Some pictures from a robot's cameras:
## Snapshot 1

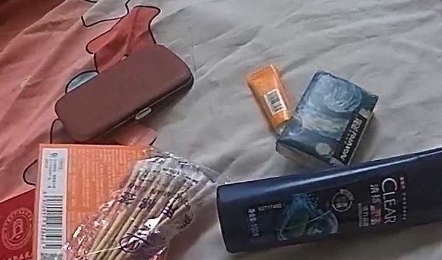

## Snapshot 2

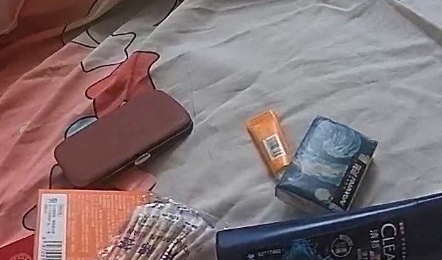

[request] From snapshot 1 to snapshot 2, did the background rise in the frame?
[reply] no
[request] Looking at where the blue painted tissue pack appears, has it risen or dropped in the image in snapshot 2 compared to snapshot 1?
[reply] dropped
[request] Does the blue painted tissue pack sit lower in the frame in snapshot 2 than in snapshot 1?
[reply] yes
